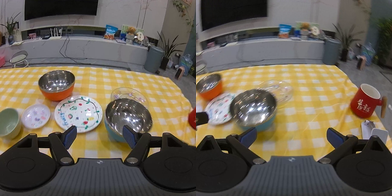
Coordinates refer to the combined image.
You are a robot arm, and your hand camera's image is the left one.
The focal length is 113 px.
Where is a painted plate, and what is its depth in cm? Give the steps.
Pixel: (78, 113)
Edges: (55, 108), (102, 119)
Apparent size = sqrt((102 - 55)^2 + (119 - 108)^2) = 48 px
True size ≈ 14.7 cm
Distance from the camera = focal length * true size / apparent size = 113 * 14.7 / 48 = 34.6 cm
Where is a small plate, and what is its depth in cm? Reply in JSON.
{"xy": [35, 116], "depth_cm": 30.5}
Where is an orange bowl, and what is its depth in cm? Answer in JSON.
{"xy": [57, 85], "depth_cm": 37.7}
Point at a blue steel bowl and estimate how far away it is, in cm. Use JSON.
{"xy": [128, 119], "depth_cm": 29.5}
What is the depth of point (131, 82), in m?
0.519
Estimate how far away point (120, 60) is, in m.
1.719
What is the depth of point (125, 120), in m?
0.294
